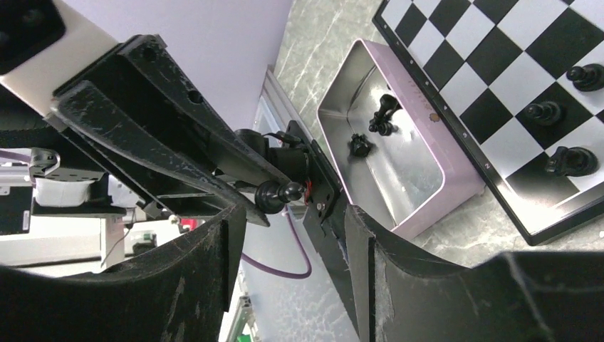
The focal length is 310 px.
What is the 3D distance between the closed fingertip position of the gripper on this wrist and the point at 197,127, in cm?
8.3

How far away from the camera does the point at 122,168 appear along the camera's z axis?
0.592 feet

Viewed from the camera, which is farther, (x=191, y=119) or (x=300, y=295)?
(x=300, y=295)

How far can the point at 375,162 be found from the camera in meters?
0.371

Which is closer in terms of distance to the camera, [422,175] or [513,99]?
[513,99]

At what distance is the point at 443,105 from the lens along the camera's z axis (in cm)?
26.8

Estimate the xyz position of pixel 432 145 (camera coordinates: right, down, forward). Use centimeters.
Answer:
(9.8, -1.9, 24.3)

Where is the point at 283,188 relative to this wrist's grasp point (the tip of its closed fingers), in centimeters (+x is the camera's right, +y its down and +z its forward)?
(-0.8, -0.8, 2.0)

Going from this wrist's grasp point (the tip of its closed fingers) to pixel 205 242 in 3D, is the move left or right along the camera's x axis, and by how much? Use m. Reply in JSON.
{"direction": "left", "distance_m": 0.024}

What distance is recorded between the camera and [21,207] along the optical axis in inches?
32.51

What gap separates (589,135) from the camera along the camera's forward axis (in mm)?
178

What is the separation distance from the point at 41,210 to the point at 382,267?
21.19 inches

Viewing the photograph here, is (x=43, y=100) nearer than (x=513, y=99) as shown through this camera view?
Yes

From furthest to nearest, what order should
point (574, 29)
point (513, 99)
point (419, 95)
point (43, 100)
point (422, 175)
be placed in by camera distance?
point (422, 175) → point (419, 95) → point (513, 99) → point (574, 29) → point (43, 100)

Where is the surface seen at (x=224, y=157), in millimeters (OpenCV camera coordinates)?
(-51, -7, 189)

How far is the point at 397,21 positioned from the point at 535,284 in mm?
340

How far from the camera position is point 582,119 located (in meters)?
0.181

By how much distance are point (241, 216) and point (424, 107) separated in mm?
209

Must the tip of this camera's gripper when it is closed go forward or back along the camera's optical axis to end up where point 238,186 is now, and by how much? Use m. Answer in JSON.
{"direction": "forward", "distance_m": 0.043}

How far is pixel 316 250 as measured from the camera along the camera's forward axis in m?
0.486

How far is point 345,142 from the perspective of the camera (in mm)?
391

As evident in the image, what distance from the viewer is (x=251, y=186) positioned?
0.623 ft

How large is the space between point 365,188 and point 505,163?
163mm

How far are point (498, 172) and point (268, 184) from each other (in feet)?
0.557

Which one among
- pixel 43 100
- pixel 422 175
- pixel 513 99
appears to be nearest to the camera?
pixel 43 100

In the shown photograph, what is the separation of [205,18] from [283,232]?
435mm

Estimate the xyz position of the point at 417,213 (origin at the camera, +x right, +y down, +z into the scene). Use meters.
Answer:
(0.090, 0.036, 0.253)
